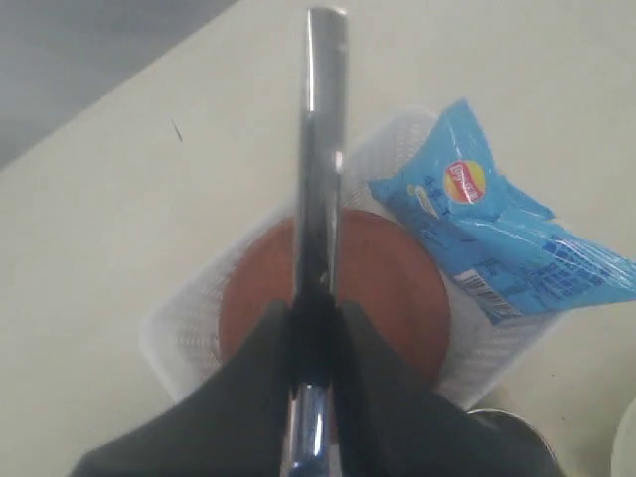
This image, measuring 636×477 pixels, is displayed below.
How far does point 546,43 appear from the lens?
15.30 inches

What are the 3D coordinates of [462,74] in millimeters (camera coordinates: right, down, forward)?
(116, -113, 391)

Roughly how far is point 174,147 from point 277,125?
8.8 cm

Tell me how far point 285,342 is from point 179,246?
12.04 inches

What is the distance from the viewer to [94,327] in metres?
0.376

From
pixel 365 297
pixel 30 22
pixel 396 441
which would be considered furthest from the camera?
pixel 30 22

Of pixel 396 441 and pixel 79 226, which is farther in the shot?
pixel 79 226

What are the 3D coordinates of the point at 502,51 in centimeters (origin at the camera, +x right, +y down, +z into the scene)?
(14.8, -13.1, 39.2)

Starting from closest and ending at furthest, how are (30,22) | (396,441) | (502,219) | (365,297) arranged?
(396,441)
(502,219)
(365,297)
(30,22)

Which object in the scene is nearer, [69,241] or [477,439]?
[477,439]

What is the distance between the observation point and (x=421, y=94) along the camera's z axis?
1.283 feet

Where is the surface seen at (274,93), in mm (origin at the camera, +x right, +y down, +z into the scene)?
(-35, -102, 409)

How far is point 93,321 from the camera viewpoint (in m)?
0.378

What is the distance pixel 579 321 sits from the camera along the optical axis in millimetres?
336

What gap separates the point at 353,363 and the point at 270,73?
1.185 feet

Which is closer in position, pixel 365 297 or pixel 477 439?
pixel 477 439

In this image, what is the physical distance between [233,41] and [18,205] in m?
0.227

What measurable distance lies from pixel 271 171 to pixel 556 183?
0.698ft

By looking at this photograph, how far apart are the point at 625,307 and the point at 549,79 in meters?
0.176

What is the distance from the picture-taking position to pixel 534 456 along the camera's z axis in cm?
5.7

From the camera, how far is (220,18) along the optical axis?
1.431 ft

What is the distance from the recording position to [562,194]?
357mm

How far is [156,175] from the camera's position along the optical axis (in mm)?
402
